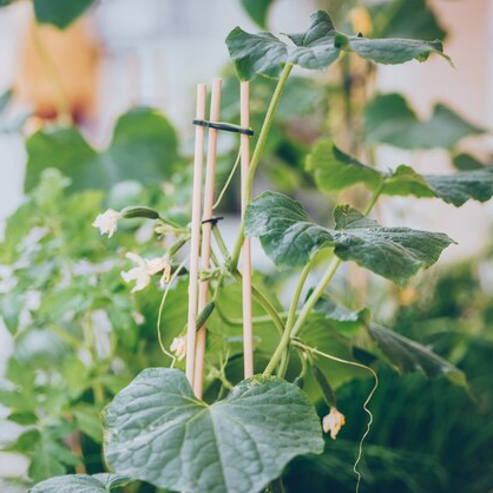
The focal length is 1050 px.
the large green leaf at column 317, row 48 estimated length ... 5.7 inches
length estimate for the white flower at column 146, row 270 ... 1.4 inches
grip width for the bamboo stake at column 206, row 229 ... 0.3 inches
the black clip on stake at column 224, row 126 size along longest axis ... 1.8 inches
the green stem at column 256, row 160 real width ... 0.2 inches
